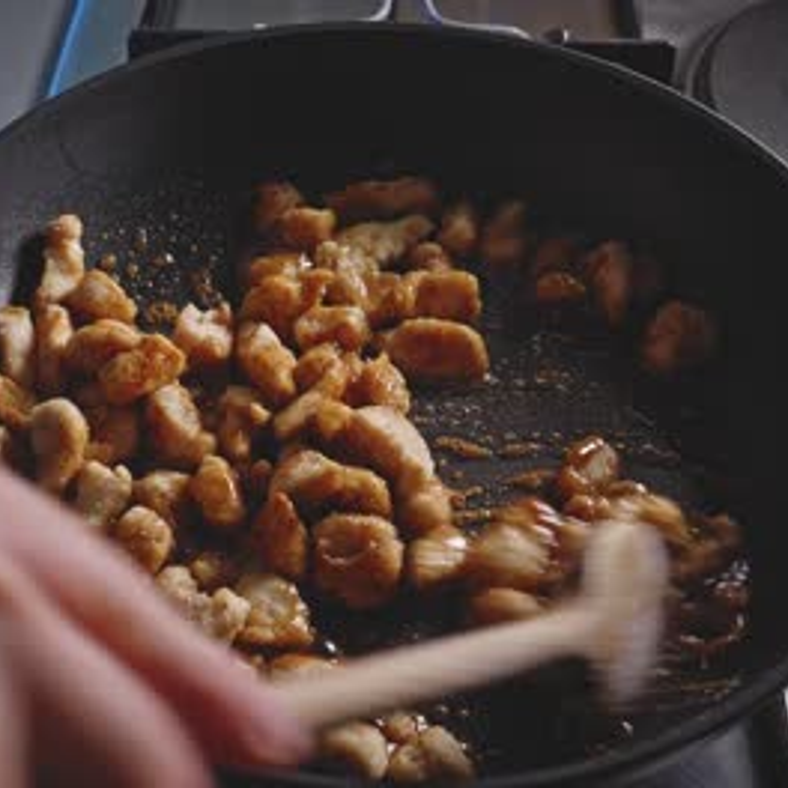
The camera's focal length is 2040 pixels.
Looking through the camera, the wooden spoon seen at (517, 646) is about 48.5 cm away.
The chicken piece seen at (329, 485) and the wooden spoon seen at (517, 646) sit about 11.1 cm from each other.
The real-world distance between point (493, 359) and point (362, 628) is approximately 11.2 cm.
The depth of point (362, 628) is 56.6 cm.
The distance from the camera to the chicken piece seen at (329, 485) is 58.1 cm.
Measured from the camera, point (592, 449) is 59.7 cm away.
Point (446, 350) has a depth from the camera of 62.3 cm.
